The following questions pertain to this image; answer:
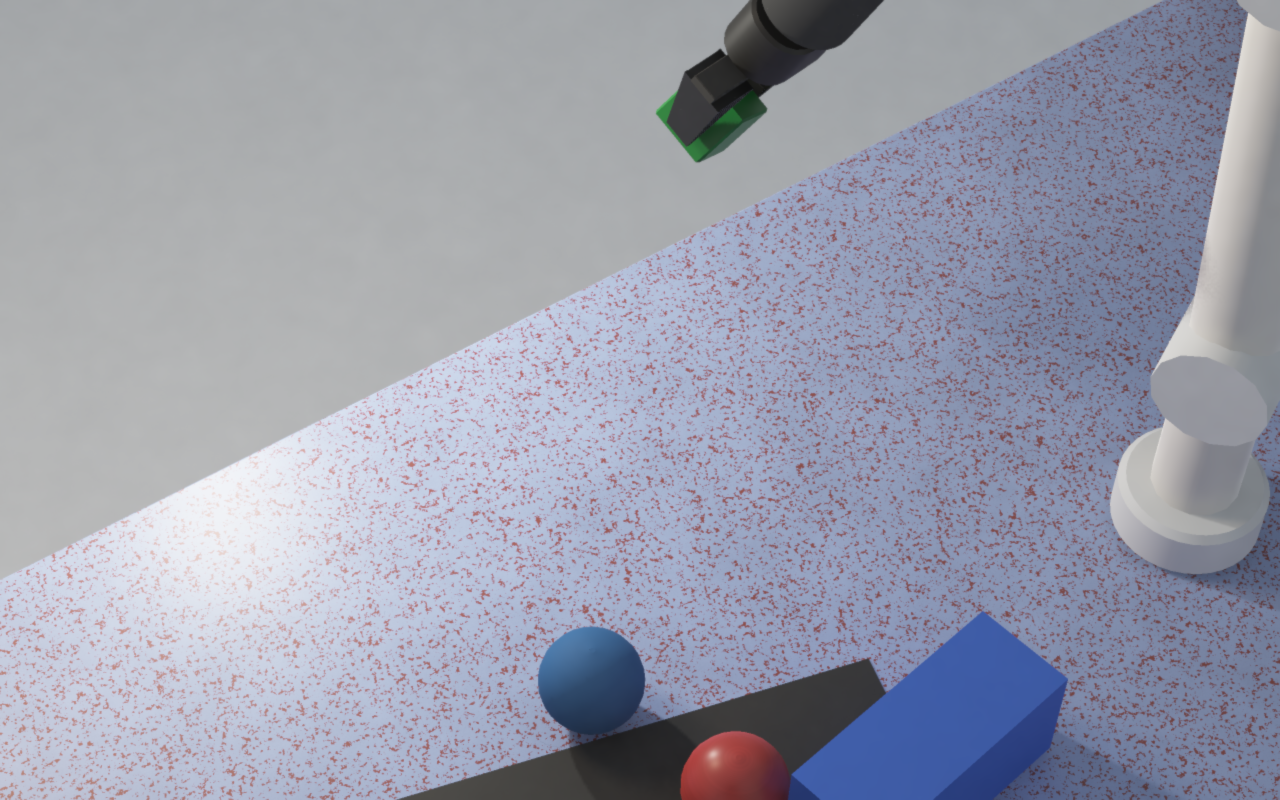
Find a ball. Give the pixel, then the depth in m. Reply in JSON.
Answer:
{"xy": [591, 680], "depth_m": 1.474}

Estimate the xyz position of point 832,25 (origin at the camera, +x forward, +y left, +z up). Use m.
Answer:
(1.445, -0.098, 0.190)

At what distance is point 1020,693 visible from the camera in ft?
4.790

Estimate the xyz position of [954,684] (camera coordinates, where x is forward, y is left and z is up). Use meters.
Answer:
(1.462, -0.162, -0.146)

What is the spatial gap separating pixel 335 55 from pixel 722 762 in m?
1.400

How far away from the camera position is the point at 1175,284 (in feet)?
5.679

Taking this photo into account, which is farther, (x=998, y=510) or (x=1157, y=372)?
(x=998, y=510)

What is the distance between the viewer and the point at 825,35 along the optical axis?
4.767 ft

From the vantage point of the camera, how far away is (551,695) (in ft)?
4.866

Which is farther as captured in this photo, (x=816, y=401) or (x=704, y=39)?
(x=704, y=39)

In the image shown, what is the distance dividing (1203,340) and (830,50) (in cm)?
129.1

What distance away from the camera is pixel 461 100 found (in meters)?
2.669

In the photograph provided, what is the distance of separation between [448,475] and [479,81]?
111.9 cm

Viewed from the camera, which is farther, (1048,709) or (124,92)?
(124,92)

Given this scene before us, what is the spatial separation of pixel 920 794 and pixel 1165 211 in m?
0.505

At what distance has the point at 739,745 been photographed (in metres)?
1.447

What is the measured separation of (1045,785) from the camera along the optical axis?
1.504 meters

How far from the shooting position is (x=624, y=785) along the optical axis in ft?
4.905
